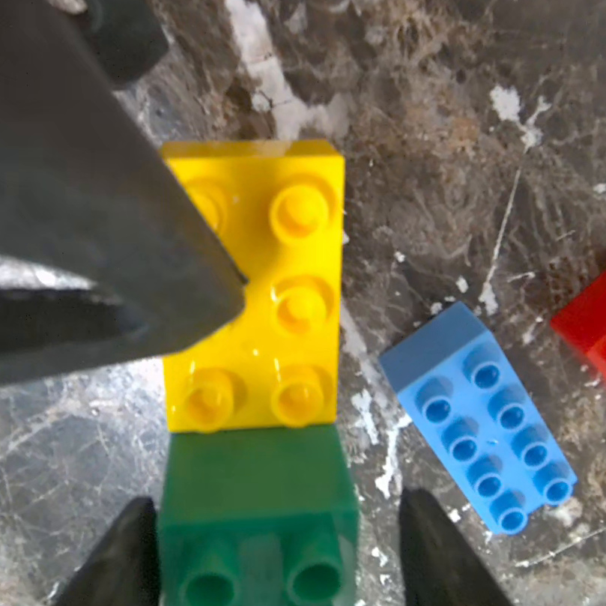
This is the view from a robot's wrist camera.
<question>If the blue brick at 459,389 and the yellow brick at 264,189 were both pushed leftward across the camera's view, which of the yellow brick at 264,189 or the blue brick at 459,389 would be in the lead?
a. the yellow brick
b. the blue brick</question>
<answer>a. the yellow brick</answer>
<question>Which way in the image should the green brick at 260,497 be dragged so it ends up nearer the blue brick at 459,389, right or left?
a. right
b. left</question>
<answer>a. right</answer>
